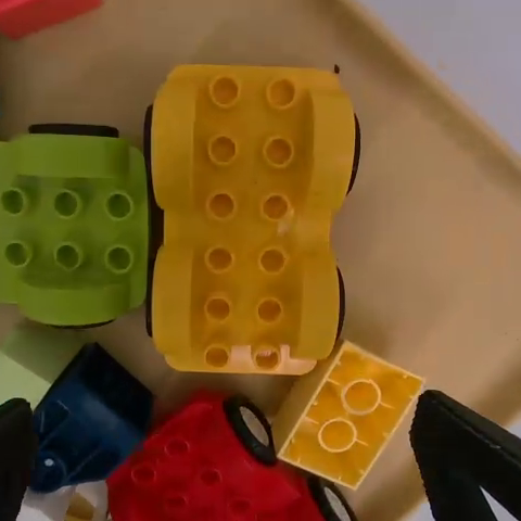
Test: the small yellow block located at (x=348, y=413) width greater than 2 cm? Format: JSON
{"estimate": true}
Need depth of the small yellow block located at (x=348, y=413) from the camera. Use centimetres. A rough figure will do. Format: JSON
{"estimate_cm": 14}
